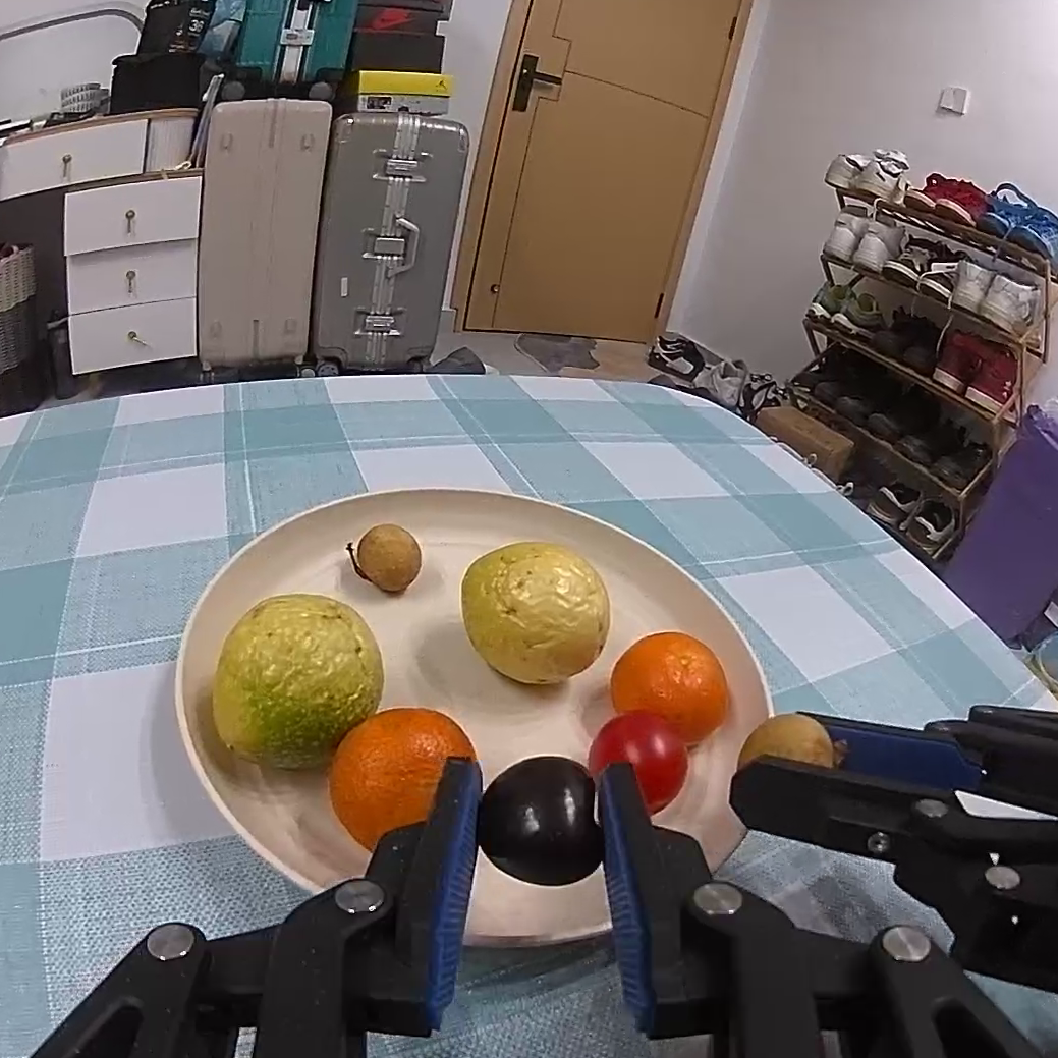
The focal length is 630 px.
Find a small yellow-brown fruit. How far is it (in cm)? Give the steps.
Position in the image: (389, 554)
Endpoints: (368, 530), (408, 587)
Apparent span = sqrt((408 - 368)**2 + (587 - 530)**2) = 70 px
Physical span ~ 2.7 cm
Distance from the camera = focal length * physical span / apparent span = 630 * 2.7 / 70 = 24.3 cm
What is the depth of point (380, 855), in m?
0.092
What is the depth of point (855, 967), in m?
0.067
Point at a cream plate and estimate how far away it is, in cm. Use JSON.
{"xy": [434, 669], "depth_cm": 21.9}
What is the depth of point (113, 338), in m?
1.149
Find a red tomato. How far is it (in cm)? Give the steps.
Position in the image: (644, 742)
Endpoints: (601, 730), (685, 782)
Apparent span = sqrt((685 - 601)**2 + (782 - 730)**2) = 99 px
Physical span ~ 2.9 cm
Distance from the camera = focal length * physical span / apparent span = 630 * 2.9 / 99 = 18.5 cm
